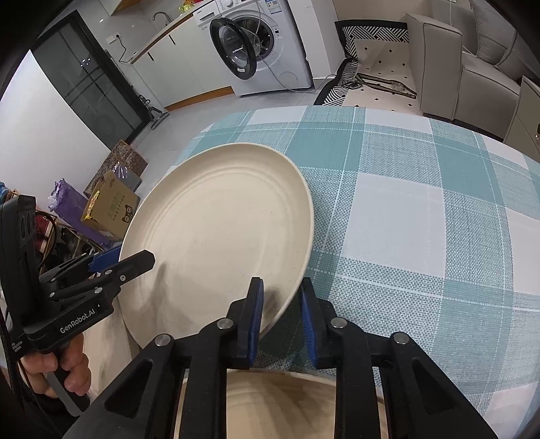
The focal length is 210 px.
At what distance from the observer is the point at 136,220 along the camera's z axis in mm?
186

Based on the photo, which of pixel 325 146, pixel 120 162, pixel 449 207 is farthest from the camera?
pixel 120 162

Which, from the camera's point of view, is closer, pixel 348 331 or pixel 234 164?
pixel 348 331

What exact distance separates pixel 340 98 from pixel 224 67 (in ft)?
2.753

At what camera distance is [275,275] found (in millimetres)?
134

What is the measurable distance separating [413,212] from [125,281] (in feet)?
0.768

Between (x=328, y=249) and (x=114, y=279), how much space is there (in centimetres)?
16.8

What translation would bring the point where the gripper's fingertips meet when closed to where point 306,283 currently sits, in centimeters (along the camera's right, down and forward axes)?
(1.3, -1.0, -2.0)

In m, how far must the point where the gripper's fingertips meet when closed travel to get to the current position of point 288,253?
0.025

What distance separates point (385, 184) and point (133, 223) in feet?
0.811

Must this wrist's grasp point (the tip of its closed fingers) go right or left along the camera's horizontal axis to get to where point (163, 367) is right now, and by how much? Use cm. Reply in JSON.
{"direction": "left", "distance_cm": 4.0}

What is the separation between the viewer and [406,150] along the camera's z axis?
0.497 ft

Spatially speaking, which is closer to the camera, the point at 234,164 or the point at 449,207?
the point at 449,207

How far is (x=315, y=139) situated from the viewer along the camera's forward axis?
19.0cm

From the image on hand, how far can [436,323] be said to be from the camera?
90 mm

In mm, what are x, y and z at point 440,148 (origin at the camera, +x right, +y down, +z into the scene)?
(154, -81, 141)

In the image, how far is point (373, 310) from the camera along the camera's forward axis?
0.358 feet

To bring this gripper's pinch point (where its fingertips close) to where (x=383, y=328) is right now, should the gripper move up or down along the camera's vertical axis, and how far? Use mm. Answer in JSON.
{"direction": "down", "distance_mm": 20}

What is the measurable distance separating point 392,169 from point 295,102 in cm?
117.0

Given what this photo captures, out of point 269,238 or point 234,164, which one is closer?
point 269,238

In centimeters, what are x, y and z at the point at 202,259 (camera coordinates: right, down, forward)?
(-6.4, 2.2, 16.2)

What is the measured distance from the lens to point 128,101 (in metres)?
1.423

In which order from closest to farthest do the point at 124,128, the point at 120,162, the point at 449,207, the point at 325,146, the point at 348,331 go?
the point at 348,331
the point at 449,207
the point at 325,146
the point at 120,162
the point at 124,128

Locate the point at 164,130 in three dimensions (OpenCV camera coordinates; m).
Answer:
(-1.115, -0.986, 1.583)

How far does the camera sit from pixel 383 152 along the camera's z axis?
0.158 metres

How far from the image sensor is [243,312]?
0.282ft

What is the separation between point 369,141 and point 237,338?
18.9cm
